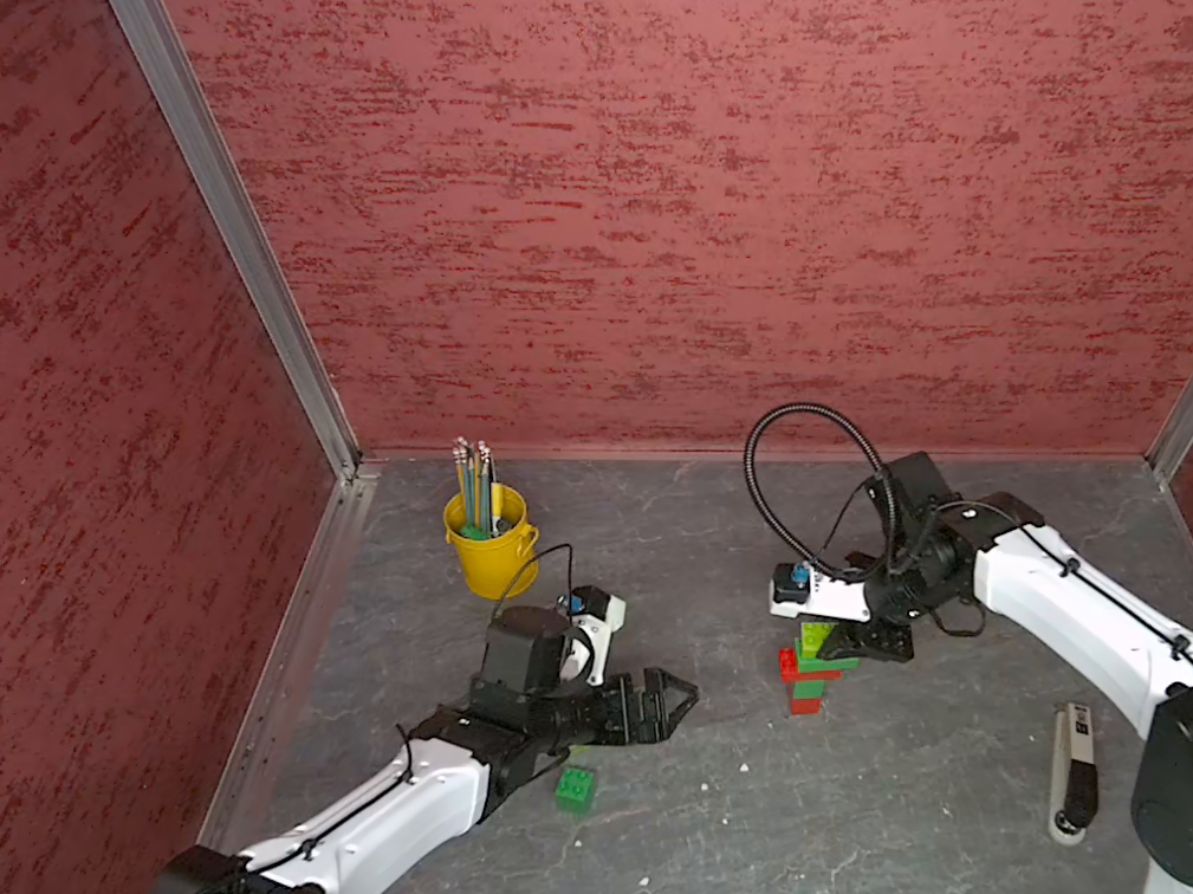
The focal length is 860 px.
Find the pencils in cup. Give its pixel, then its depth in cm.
(477, 486), 100.8 cm
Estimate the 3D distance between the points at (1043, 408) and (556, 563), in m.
0.703
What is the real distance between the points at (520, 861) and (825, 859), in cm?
31.1
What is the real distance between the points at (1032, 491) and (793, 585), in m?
0.580
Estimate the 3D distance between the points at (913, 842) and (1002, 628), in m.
0.305
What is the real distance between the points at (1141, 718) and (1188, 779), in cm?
5.3
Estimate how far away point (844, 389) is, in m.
1.162
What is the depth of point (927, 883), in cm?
86.3
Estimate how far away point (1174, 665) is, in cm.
52.0
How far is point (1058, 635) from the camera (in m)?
0.592
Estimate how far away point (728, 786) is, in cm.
92.3
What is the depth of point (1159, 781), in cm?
51.5
